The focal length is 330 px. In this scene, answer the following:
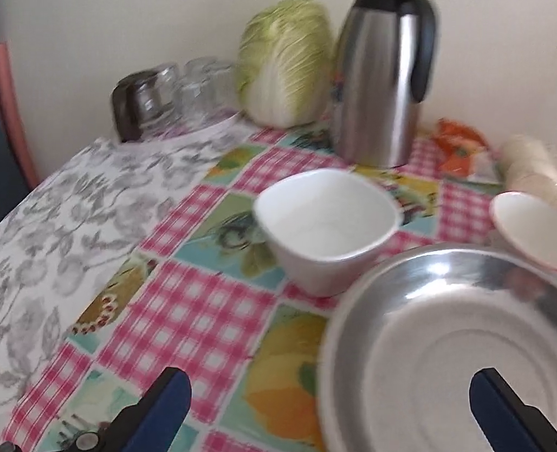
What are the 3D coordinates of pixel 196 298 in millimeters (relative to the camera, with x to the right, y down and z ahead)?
(-74, 63, 286)

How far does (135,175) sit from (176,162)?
0.212ft

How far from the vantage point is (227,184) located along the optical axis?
1.369ft

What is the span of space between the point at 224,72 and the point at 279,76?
0.16 meters

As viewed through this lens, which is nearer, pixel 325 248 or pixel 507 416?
pixel 507 416

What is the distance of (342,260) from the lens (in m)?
0.23

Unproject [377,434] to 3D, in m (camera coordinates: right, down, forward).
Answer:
(0.054, 0.118, 0.155)

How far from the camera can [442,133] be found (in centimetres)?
45.3

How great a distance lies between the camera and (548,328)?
18.4cm

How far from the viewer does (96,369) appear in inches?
9.22

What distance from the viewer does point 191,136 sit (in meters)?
0.52

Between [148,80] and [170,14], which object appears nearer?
[148,80]

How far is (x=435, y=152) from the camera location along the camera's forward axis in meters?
0.48

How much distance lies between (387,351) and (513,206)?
0.741ft

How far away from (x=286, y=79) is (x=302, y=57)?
0.04 metres

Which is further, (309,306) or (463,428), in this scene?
(309,306)

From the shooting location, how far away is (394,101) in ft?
1.26

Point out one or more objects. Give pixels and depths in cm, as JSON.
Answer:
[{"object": "orange packet", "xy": [458, 143], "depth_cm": 40.9}, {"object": "white square bowl", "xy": [329, 228], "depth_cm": 34.0}, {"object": "steel plate", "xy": [410, 409], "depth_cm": 16.5}, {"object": "cabbage", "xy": [285, 60], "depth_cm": 43.0}, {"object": "red-rimmed bowl", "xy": [542, 233], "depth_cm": 27.4}, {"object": "steel thermos jug", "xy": [383, 65], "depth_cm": 35.9}]
